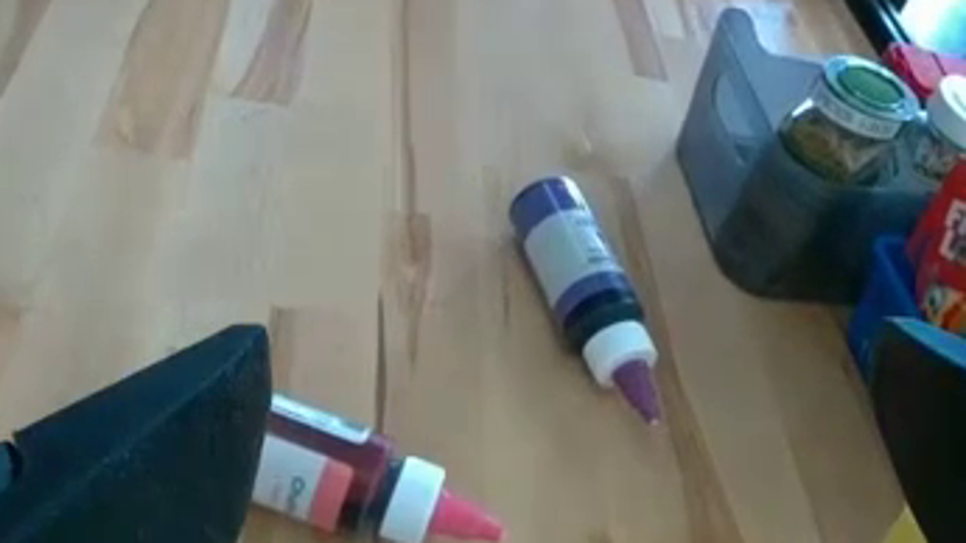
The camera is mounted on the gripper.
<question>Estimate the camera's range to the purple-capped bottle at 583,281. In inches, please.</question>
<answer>15.0</answer>
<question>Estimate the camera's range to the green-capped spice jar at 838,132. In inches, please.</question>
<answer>15.7</answer>
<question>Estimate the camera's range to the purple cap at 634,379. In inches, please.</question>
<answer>14.3</answer>
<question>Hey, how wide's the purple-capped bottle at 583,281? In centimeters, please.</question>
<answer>3.4</answer>
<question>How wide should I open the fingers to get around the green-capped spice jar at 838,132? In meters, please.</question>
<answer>0.042</answer>
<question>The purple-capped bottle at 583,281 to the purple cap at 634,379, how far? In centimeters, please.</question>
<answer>4.6</answer>
